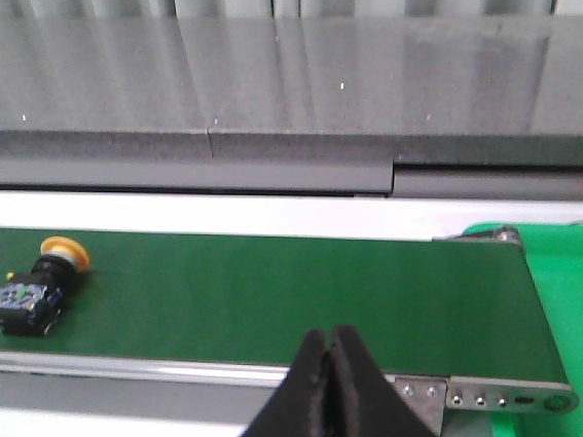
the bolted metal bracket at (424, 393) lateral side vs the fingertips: right
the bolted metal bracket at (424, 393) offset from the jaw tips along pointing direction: 7in
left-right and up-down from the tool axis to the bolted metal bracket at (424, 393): 2in right, 6in down
